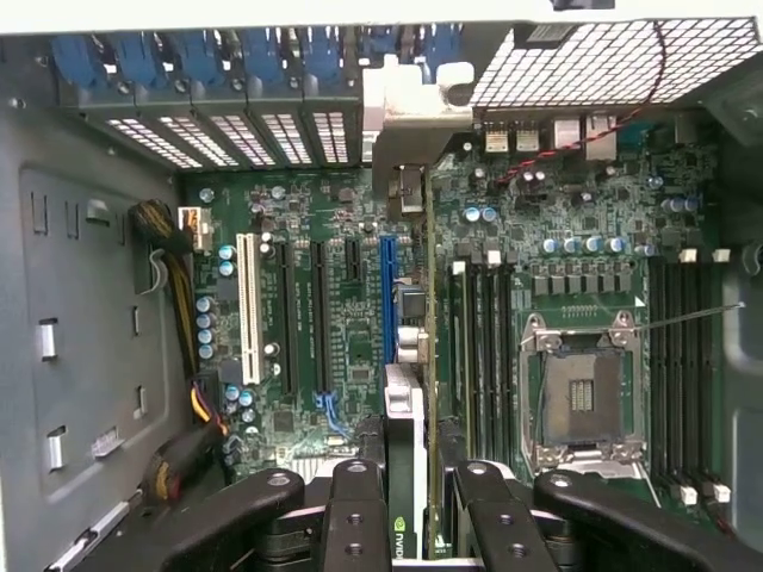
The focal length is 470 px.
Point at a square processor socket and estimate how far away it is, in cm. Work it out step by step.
Position in the image: (584, 381)
Opposite edges: (582, 353), (582, 443)
Size in pixels = 443 - 353 = 90 px
True size ≈ 5.6 cm
Depth = focal length · true size / size in pixels = 470 · 5.6 / 90 = 29.2 cm
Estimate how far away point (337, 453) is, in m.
0.28
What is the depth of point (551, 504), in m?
0.10
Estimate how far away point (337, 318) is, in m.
0.28
